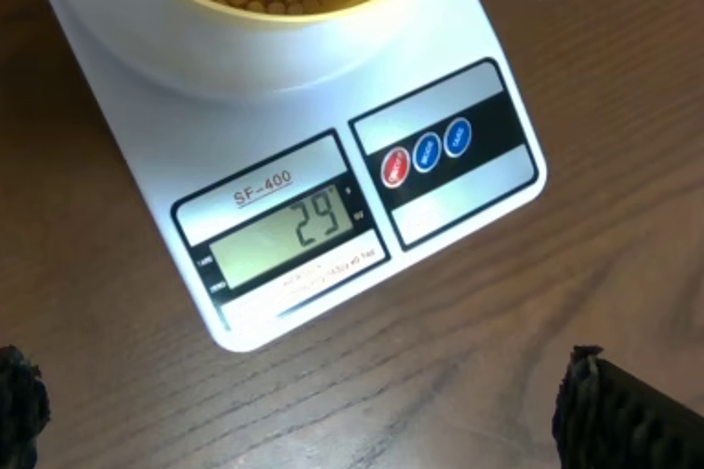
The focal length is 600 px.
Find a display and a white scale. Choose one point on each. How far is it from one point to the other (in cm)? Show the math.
Display: pixel (308, 220), depth ≈ 22.5 cm
White scale: pixel (316, 182), depth ≈ 22.5 cm
Offset across the image ≈ 1.5 cm
Depth offset = 22.5 - 22.5 = 0.0 cm
Distance = sqrt(offset across the image^2 + depth offset^2) = sqrt(1.5^2 + 0.0^2) = 1.5 cm
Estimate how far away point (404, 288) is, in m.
0.249
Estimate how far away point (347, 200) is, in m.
0.228
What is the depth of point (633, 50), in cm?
28.1
